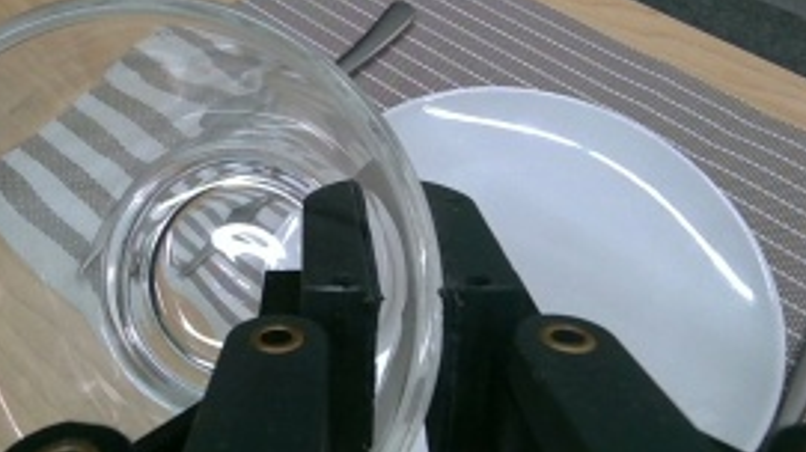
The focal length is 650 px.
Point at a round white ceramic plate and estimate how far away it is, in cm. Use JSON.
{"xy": [623, 233], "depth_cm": 29.1}
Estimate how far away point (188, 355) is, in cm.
15.8
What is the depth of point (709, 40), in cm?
36.7
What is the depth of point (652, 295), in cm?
27.6
